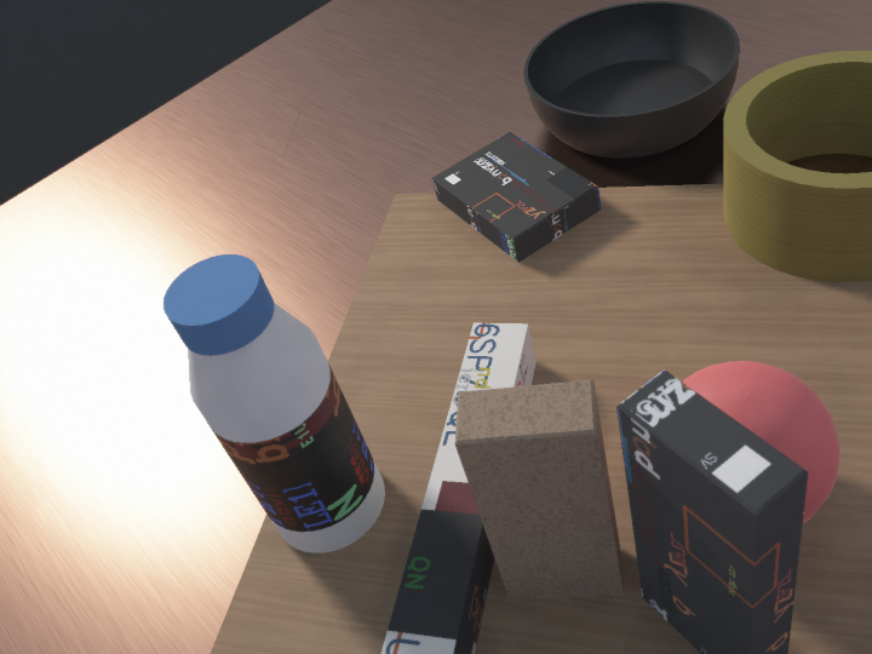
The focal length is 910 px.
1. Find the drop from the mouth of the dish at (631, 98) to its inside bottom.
1.1 inches
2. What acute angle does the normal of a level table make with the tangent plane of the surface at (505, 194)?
90 deg
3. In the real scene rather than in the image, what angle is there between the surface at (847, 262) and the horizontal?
90 deg
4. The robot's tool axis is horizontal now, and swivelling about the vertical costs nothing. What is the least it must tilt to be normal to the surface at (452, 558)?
90 deg
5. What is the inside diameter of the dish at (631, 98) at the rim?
4.0 inches
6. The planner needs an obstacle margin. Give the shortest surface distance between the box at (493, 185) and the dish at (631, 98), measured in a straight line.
0.6 inches
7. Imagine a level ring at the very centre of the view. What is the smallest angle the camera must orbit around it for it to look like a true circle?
46 deg
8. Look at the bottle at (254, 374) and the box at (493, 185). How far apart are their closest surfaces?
4.7 inches
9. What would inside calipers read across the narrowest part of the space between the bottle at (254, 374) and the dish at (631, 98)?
7.6 inches
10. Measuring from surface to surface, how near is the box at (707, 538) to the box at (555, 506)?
0.2 inches
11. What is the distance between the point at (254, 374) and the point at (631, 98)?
11.7 inches
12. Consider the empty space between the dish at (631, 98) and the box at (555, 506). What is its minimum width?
8.2 inches
